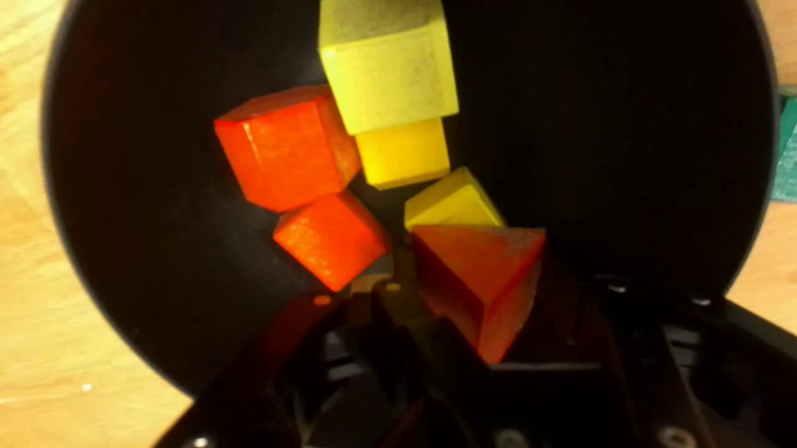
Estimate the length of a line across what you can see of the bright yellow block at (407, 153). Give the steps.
True size ≈ 2.7 cm
Opposite edges: (362, 163), (446, 146)
Apparent size = √((446 − 362)² + (163 − 146)²) = 86 px
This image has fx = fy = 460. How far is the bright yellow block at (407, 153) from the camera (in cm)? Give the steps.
Distance = focal length × true size / apparent size = 460 × 2.7 / 86 = 14.4 cm
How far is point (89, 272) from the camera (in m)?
0.126
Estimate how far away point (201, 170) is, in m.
0.157
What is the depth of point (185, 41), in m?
0.130
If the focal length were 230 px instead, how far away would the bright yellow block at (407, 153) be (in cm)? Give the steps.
Distance = focal length × true size / apparent size = 230 × 2.7 / 86 = 7.2 cm
